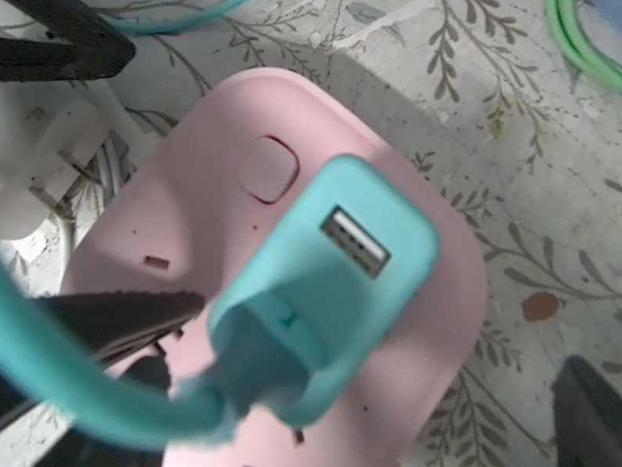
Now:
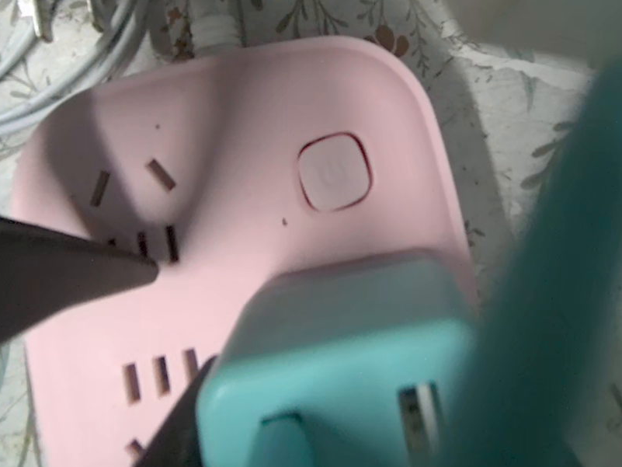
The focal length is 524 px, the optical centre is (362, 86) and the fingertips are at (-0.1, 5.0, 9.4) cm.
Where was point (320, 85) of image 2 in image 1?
[223, 122]
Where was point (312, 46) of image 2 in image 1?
[204, 103]
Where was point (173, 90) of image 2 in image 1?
[133, 201]
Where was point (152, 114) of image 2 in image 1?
[127, 226]
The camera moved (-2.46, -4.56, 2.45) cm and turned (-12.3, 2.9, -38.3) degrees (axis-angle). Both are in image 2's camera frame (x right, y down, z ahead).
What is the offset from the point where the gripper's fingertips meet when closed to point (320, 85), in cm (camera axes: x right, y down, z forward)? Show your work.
Match in image 1: (223, 122)
Lens distortion: small
Without the rotation = (223, 122) rotated by (12.3, -2.9, 38.3) degrees = (237, -90)
Shift in y = -90 - 85 = -175 px
Pixels from centre = -90 - 86 = -176 px
Depth = (focal length * move down - pixels from centre * move ahead) / shift = (524 * (-4.56) - (-176) * 2.45) / (-175) = (-2389.44 - (-431.2)) / (-175) = -1958.24 / (-175) = 11.2 cm
Right of the camera = (x - centre x) * depth / focal length = (320 - 362) * 11.2 / 524 = -0.9 cm
Down from the camera = (y - centre y) * depth / focal length = (85 - 86) * 11.2 / 524 = 0.0 cm
From the fingertips = (right, down, depth) - fingertips = (-0.9, 0.0, 11.2) - (-0.1, 5.0, 9.4) = (-0.8, -5.0, 1.8) cm
Is that point where the fingertips would close? no
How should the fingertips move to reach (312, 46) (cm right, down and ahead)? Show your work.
Match in image 1: (204, 103)
Lens distortion: small
Without the rotation = (204, 103) rotated by (12.3, -2.9, 38.3) degrees = (232, -120)
Shift in y = -120 - 46 = -166 px
Pixels from centre = -120 - 86 = -206 px
Depth = (focal length * move down - pixels from centre * move ahead) / shift = (524 * (-4.56) - (-206) * 2.45) / (-166) = (-2389.44 - (-504.7)) / (-166) = -1884.74 / (-166) = 11.4 cm
Right of the camera = (x - centre x) * depth / focal length = (312 - 362) * 11.4 / 524 = -1.1 cm
Down from the camera = (y - centre y) * depth / focal length = (46 - 86) * 11.4 / 524 = -0.9 cm
From the fingertips = (right, down, depth) - fingertips = (-1.1, -0.9, 11.4) - (-0.1, 5.0, 9.4) = (-1.0, -5.9, 2.0) cm
Is that point where the fingertips would close? no
